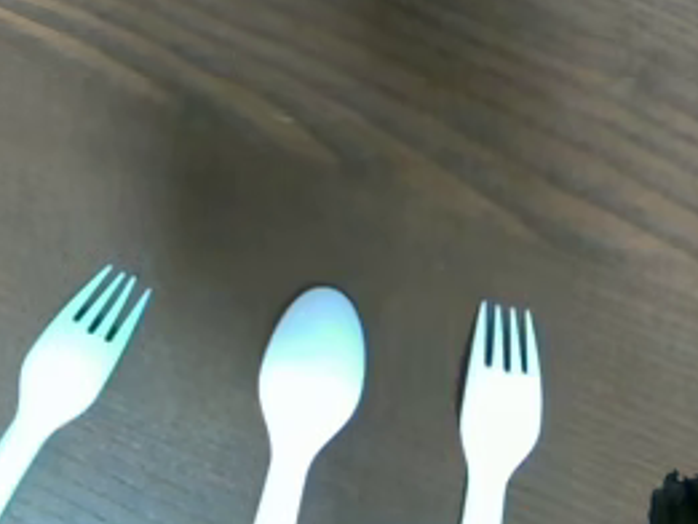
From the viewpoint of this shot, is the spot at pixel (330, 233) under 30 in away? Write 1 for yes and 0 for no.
1
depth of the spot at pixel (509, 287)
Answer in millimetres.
310 mm
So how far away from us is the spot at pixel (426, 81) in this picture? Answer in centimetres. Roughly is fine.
32 cm
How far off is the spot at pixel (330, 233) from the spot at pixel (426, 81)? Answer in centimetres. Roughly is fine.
7 cm
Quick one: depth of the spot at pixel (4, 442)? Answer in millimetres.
271 mm
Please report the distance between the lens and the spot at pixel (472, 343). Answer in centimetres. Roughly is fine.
30 cm
